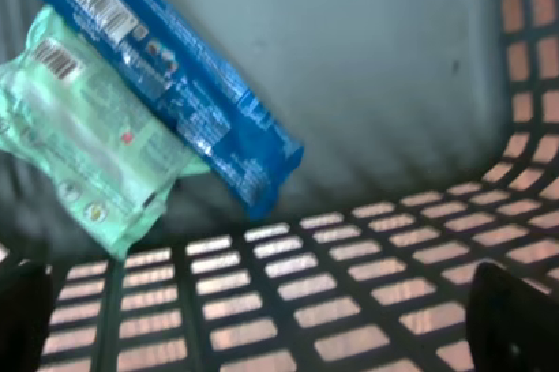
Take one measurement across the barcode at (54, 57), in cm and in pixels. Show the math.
Physical size ≈ 2.7 cm
Edges: (38, 44), (75, 75)
Apparent size = √((75 − 38)² + (75 − 44)²) = 48 px
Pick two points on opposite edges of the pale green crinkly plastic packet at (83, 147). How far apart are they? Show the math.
Physical size ≈ 12.3 cm
Edges: (0, 67), (157, 219)
Apparent size = √((157 − 0)² + (219 − 67)²) = 219 px
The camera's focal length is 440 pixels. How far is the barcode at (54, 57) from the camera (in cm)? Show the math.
Distance from the camera = focal length × physical size / apparent size = 440 × 2.7 / 48 = 24.8 cm
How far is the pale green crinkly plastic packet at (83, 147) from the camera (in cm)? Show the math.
Distance from the camera = focal length × physical size / apparent size = 440 × 12.3 / 219 = 24.7 cm
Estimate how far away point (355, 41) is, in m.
0.315
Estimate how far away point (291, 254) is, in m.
0.251
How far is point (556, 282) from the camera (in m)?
0.189
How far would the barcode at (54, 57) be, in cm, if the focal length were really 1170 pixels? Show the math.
Distance from the camera = focal length × physical size / apparent size = 1170 × 2.7 / 48 = 65.8 cm
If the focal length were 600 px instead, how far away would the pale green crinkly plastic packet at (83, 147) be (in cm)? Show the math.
Distance from the camera = focal length × physical size / apparent size = 600 × 12.3 / 219 = 33.7 cm
